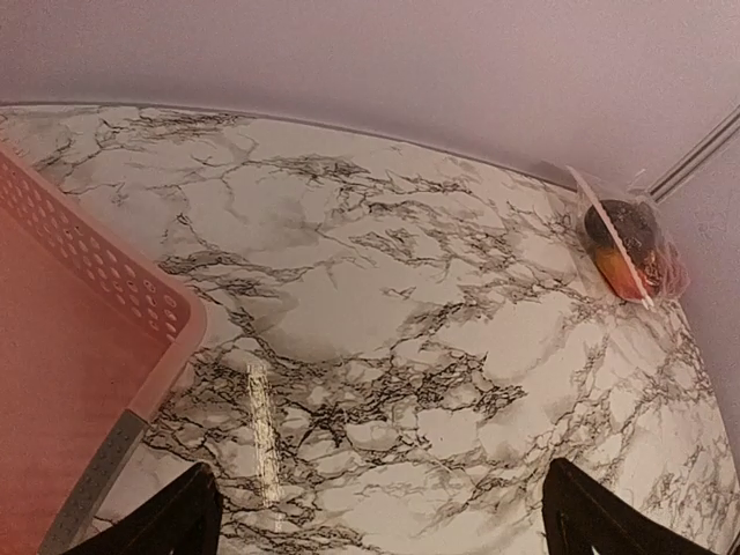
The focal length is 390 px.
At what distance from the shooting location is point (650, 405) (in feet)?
1.393

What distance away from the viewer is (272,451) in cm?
23.2

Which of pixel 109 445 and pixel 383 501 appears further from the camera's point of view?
pixel 383 501

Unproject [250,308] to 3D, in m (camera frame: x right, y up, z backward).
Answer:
(-0.093, -0.017, -0.277)

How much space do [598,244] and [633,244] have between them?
0.054 metres

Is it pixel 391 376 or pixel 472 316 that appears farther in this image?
pixel 472 316

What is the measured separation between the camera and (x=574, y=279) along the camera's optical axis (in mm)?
476

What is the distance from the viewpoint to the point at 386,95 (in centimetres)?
42.7

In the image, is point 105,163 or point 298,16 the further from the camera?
point 298,16

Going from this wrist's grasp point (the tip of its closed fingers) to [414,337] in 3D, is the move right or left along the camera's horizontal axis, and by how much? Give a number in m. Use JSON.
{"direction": "right", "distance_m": 0.030}

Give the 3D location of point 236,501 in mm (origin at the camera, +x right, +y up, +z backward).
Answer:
(-87, -134, -206)

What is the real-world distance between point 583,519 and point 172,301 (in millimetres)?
195

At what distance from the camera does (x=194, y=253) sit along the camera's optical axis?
0.914 ft

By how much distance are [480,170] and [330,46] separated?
261 mm

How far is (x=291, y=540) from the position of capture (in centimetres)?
20.6

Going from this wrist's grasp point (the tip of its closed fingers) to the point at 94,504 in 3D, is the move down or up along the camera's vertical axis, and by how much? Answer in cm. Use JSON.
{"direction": "down", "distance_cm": 3.7}

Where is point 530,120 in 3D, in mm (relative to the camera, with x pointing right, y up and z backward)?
(220, 236, -499)

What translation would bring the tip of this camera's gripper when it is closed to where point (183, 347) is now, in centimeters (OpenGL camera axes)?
(-9.0, 2.4, -7.1)

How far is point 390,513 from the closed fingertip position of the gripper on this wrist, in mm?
181

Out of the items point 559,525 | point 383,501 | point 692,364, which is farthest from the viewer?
point 692,364

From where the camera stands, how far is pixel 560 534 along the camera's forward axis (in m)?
0.078

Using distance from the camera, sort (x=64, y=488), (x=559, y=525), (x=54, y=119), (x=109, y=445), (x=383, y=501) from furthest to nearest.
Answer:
(x=54, y=119) > (x=383, y=501) > (x=64, y=488) > (x=109, y=445) > (x=559, y=525)

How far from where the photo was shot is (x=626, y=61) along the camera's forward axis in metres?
0.412

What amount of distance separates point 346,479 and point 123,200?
278 mm

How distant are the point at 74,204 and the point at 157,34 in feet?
0.781

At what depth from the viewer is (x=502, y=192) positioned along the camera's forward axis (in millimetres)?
503

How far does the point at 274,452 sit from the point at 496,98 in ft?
1.559
